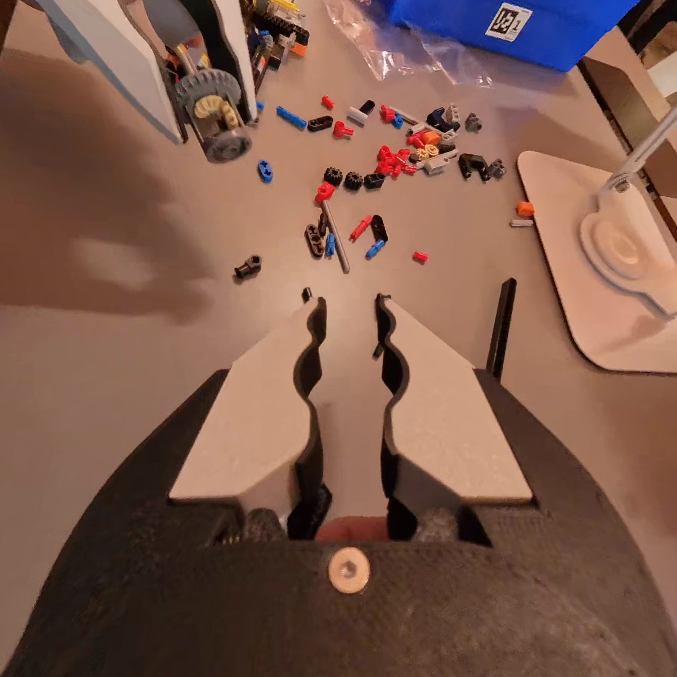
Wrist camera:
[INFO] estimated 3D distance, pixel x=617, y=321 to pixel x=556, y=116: 263 mm
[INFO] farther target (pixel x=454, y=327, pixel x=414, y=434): Pixel x=454, y=327
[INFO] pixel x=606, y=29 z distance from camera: 378 mm
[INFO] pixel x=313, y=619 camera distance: 45 mm
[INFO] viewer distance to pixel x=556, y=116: 378 mm
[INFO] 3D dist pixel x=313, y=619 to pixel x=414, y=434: 39 mm
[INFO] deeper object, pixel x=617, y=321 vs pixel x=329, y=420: Pixel x=617, y=321
